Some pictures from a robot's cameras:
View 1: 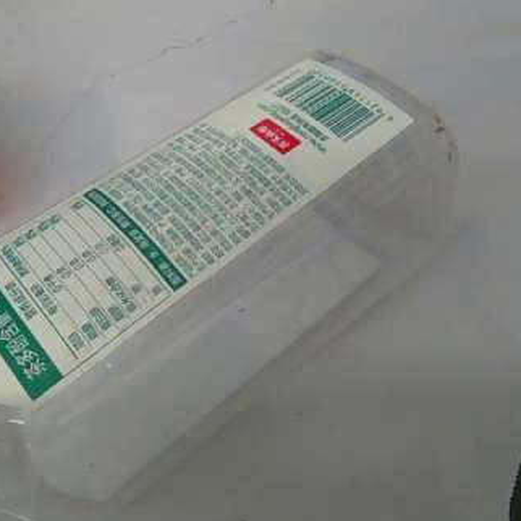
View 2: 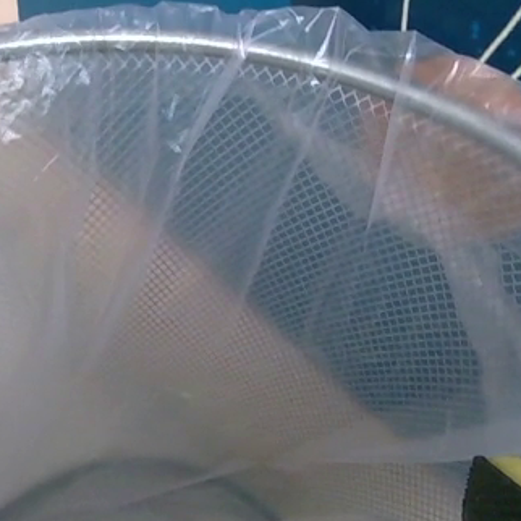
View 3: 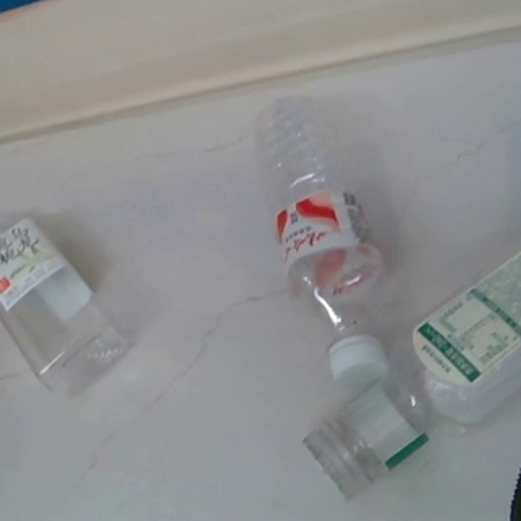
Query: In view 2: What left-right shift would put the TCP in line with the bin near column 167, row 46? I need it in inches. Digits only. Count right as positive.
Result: -0.4
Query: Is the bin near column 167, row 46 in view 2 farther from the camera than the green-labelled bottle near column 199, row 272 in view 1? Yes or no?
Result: yes
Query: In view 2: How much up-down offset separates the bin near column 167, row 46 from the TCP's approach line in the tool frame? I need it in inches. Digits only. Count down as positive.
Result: -1.8
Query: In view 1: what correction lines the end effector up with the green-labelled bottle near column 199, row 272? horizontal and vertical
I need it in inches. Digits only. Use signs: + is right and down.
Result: [0.0, -0.4]
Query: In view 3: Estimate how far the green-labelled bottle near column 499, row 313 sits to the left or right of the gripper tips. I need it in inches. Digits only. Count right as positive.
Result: 6.0
